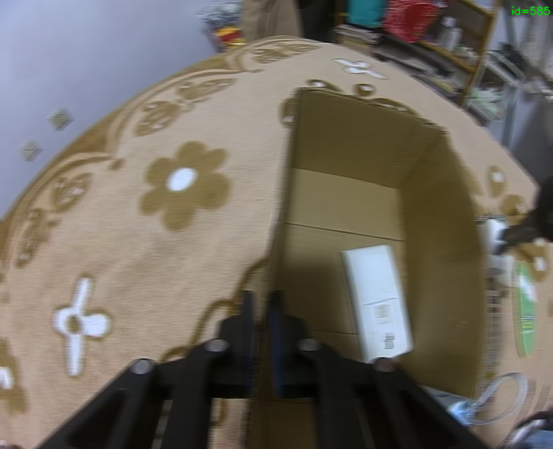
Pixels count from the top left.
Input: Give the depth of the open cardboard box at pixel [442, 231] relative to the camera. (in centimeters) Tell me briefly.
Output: I'd estimate 17.3cm.
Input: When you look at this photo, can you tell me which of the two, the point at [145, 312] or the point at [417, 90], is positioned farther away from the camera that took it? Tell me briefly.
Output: The point at [417, 90], it's more distant.
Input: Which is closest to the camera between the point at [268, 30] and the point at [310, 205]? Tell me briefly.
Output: The point at [310, 205] is nearer the lens.
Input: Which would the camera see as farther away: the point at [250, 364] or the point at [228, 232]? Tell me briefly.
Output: the point at [228, 232]
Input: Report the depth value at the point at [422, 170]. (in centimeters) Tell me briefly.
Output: It's about 21.1cm away.
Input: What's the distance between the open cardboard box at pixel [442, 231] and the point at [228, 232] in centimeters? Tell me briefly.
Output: That's roughly 20.0cm.
